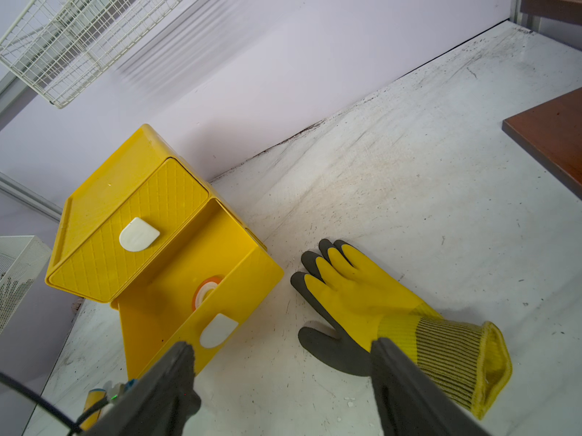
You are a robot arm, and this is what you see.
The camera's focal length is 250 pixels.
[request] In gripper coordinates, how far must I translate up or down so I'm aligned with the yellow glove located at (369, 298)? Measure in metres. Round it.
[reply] down 0.12 m
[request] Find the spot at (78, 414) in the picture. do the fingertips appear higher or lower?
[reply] higher
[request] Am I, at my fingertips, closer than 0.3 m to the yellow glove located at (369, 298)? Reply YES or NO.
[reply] YES
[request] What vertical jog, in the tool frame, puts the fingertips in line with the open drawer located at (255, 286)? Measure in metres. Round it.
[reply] down 0.11 m
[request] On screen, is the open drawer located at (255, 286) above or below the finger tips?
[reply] above
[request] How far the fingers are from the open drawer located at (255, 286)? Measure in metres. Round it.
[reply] 0.19 m
